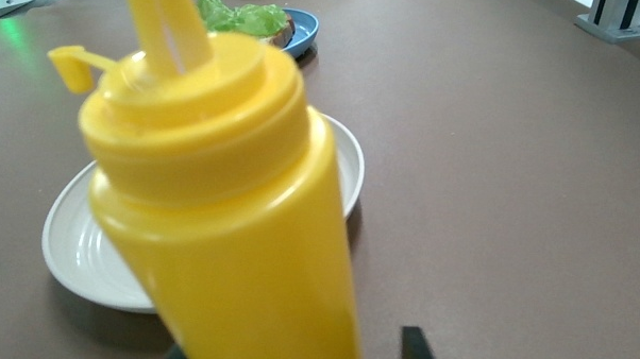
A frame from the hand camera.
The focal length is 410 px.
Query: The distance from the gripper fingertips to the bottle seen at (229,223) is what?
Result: 11.6 centimetres
